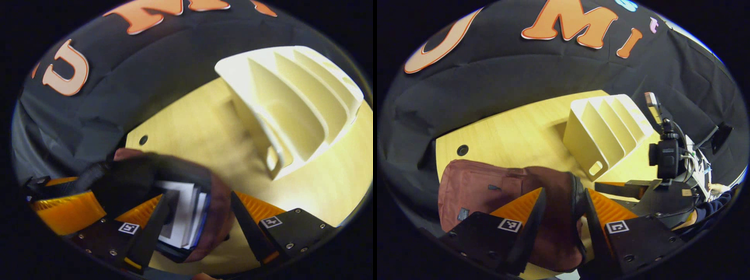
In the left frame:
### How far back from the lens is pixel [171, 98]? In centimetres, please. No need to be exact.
About 52 cm

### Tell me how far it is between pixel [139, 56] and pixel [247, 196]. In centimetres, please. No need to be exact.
About 48 cm

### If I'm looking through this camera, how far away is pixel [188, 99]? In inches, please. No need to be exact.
About 20 in

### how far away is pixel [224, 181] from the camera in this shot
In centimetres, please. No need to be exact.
About 26 cm

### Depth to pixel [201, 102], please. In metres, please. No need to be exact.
About 0.46 m

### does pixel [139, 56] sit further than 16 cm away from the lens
Yes

